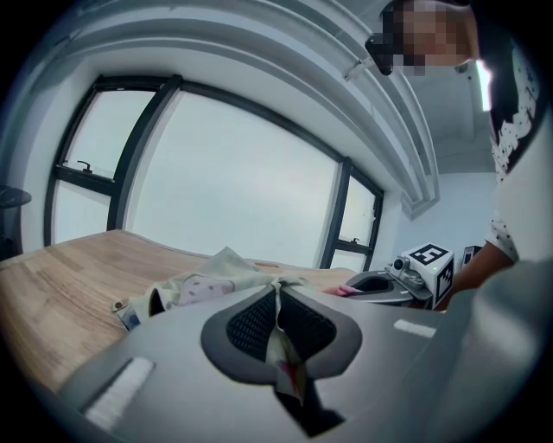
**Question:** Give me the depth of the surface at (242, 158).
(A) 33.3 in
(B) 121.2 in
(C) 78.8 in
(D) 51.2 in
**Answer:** (A)

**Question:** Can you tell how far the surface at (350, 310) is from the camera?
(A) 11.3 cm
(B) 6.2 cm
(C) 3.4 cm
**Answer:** (B)

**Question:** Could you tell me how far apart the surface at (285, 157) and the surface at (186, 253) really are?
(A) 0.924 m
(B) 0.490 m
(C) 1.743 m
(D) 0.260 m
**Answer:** (A)

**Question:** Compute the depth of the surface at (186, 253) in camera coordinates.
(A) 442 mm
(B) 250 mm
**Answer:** (A)

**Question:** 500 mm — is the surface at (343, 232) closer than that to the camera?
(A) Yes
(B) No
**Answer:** (B)

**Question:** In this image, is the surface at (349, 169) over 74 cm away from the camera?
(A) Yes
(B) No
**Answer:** (A)

